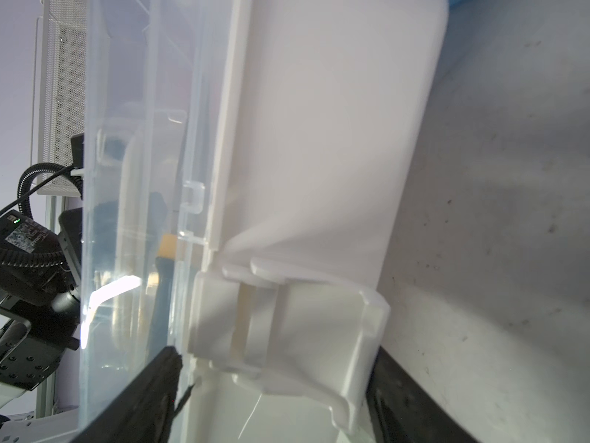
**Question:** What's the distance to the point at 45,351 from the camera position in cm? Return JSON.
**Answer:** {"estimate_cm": 22.4}

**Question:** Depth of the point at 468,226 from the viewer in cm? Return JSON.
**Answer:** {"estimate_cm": 12.3}

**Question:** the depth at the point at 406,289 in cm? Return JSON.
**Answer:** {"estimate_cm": 15.0}

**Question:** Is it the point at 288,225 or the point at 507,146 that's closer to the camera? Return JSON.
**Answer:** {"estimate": "point at 288,225"}

